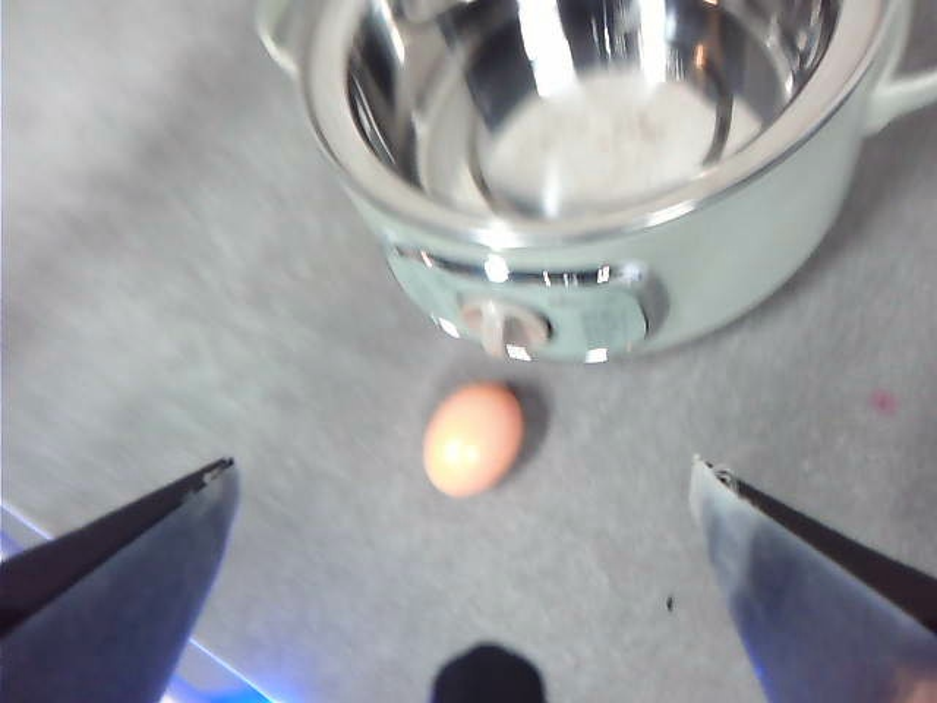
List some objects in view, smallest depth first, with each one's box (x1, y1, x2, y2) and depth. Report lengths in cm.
1. brown egg: [423, 382, 524, 498]; 30.9 cm
2. light green electric pot: [258, 0, 937, 362]; 35.8 cm

